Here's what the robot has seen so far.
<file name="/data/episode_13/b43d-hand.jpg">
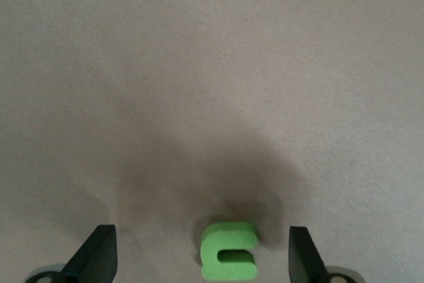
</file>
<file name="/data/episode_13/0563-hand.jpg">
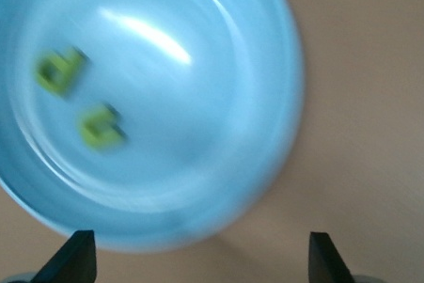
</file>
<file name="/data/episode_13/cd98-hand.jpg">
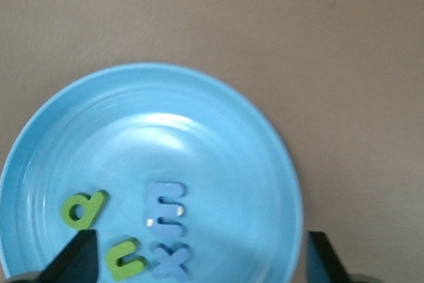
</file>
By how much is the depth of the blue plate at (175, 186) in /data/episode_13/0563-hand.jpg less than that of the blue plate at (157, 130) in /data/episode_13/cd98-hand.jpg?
0.033 m

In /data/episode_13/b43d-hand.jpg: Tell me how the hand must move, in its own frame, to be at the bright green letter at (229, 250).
Right by 0.013 m, up by 0.002 m, back by 0.003 m

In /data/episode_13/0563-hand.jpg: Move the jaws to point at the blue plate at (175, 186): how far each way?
Left by 0.020 m, up by 0.013 m

